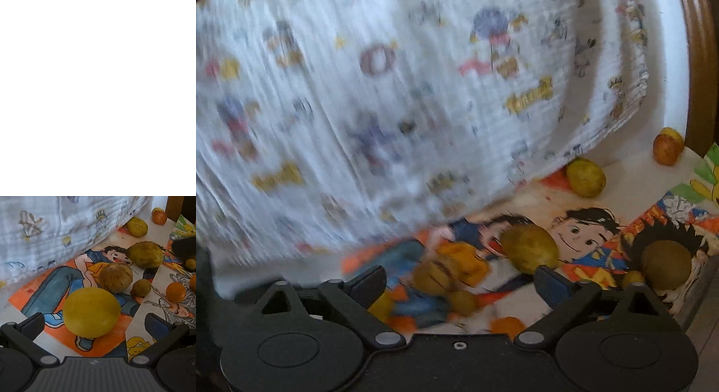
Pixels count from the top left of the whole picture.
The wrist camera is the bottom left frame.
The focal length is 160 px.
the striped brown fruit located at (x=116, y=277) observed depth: 0.211 meters
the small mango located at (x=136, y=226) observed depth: 0.414 meters
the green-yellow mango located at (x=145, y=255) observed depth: 0.276 meters
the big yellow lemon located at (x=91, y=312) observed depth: 0.148 meters
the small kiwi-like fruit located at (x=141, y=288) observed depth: 0.226 meters
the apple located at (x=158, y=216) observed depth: 0.567 meters
